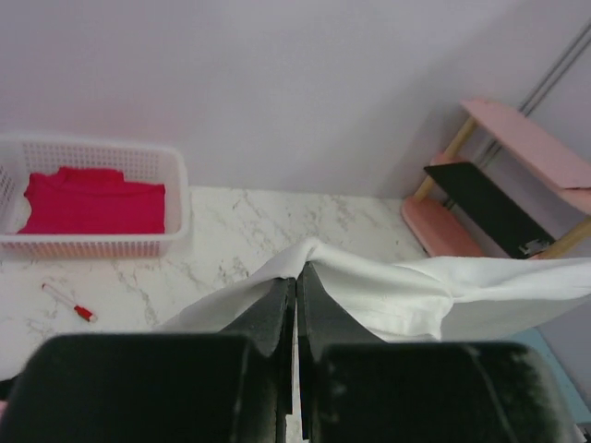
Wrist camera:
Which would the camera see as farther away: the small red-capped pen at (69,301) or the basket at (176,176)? The basket.
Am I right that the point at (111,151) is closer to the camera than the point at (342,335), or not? No.
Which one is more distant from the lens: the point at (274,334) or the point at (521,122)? The point at (521,122).
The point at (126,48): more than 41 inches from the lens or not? No.
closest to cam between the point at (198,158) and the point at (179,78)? The point at (179,78).
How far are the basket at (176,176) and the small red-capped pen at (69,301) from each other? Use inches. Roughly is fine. Roughly 12 inches.
